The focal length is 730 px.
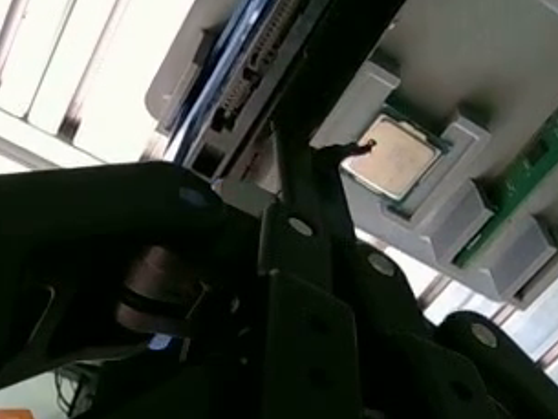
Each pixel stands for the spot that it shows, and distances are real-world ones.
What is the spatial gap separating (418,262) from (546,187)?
0.070 meters

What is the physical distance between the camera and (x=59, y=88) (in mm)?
326

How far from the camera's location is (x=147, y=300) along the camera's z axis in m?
0.108

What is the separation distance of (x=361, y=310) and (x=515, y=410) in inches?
1.08

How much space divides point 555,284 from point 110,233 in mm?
315

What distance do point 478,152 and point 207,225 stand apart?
0.749 ft

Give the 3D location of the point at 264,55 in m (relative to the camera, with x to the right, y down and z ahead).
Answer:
(-0.003, -0.033, 0.157)

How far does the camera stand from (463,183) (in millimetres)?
335

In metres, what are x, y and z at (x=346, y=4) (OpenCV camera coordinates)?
(0.014, -0.042, 0.150)

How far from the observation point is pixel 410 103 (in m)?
0.315

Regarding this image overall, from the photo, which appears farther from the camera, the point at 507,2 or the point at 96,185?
the point at 507,2

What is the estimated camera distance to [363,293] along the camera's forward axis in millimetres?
117

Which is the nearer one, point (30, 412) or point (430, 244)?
point (430, 244)

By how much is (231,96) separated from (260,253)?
60 mm

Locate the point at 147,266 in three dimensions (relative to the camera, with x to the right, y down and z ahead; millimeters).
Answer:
(-20, 8, 107)

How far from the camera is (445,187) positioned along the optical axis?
325mm

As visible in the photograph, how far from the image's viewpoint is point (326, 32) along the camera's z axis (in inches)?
6.02

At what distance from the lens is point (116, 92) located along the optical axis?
0.325m

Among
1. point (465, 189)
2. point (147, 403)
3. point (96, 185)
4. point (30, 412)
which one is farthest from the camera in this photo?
point (30, 412)

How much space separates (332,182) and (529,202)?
21.5cm

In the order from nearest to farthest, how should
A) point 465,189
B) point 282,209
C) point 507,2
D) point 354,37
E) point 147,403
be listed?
point 147,403, point 282,209, point 354,37, point 507,2, point 465,189

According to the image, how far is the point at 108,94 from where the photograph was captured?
0.326m

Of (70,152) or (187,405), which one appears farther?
(70,152)
